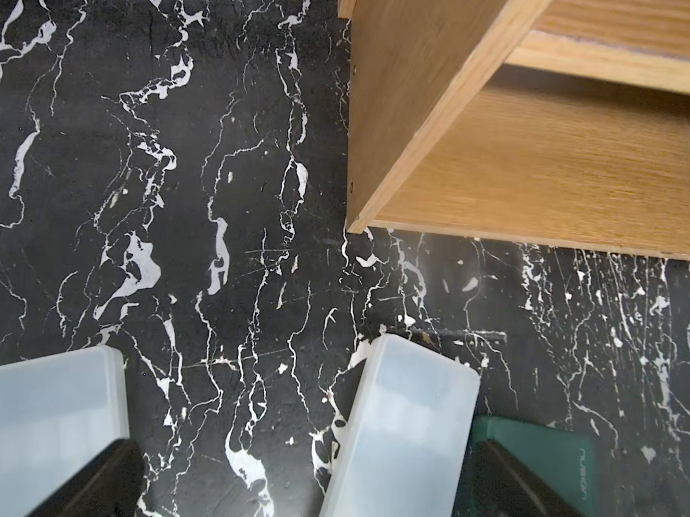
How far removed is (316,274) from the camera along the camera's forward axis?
0.830 ft

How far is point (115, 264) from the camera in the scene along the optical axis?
0.727 feet

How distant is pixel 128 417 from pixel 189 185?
0.15m

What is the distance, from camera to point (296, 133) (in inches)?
10.93

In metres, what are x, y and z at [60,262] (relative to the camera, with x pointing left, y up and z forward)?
(0.191, -0.002, 0.214)

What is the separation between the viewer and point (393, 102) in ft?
0.60

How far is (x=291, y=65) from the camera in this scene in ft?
0.96

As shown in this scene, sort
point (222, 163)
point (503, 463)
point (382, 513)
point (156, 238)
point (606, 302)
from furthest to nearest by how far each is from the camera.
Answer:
point (606, 302) → point (222, 163) → point (156, 238) → point (382, 513) → point (503, 463)

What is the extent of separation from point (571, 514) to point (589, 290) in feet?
0.91

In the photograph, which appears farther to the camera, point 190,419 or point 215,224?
point 215,224

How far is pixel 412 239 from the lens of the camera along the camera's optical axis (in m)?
0.28

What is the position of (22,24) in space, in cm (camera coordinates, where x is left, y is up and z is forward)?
(25.3, 17.1, 24.6)

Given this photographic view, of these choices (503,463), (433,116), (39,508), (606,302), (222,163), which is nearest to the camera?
(39,508)

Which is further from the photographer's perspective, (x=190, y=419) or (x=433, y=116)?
(x=190, y=419)

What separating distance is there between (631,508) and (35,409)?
1.265ft

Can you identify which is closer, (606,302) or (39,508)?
(39,508)

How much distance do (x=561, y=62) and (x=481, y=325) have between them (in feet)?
0.63

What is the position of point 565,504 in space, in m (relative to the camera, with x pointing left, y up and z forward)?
(-0.043, -0.046, 0.074)

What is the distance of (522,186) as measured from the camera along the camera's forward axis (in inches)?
11.29

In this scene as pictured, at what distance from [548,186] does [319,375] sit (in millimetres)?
225

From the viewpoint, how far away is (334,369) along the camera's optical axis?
240mm

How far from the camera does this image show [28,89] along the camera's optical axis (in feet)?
0.77

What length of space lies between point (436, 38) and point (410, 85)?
24 millimetres
